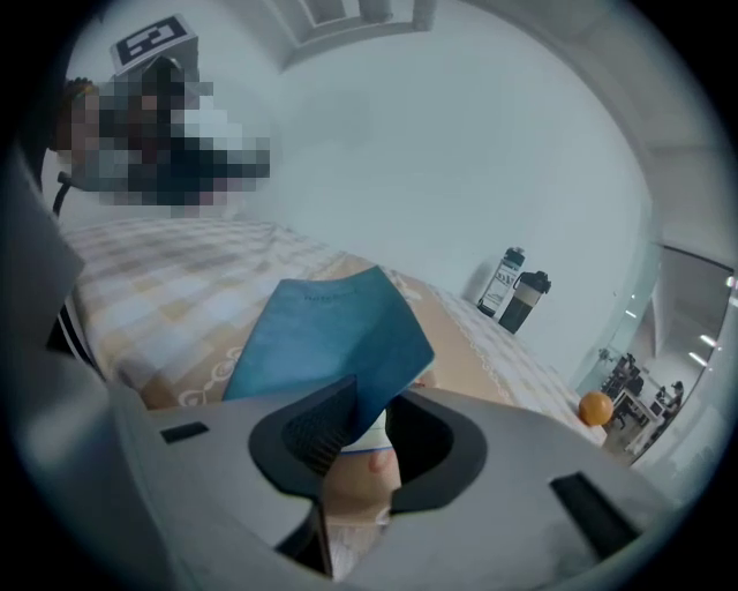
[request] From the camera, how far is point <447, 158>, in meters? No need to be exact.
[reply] 0.49 m
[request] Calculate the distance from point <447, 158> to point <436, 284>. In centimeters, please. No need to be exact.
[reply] 46 cm
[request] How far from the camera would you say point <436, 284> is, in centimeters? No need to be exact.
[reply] 64 cm
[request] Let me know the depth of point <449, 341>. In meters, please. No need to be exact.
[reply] 0.27 m
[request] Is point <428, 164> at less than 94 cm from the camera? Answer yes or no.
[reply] Yes
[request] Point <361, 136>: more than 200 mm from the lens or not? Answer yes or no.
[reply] Yes
